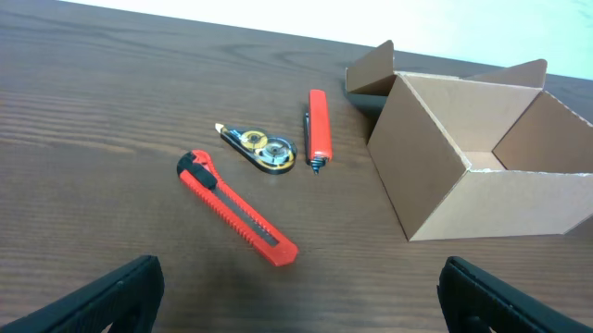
Question: How much distance separates the camera from the spot at pixel (233, 123)?
Answer: 36 centimetres from the camera.

Question: How much distance separates the camera from the spot at pixel (267, 191)?
Answer: 29 centimetres from the camera.

Question: How much distance separates the camera from the spot at pixel (452, 147)?
Answer: 23 centimetres from the camera.

Question: How much distance separates the camera from the spot at pixel (478, 193)?
Answer: 24 centimetres from the camera.

